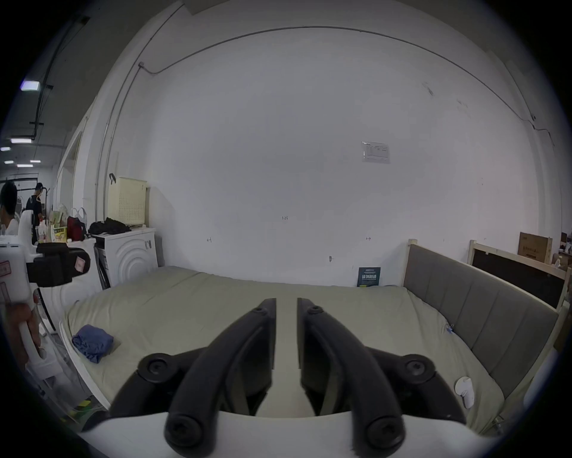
Find the depth of point (173, 204).
Answer:
53 inches
Depth of point (257, 100) from the viewer?
Answer:
45 inches
Point (294, 231): less than 100 inches from camera?
Answer:
yes
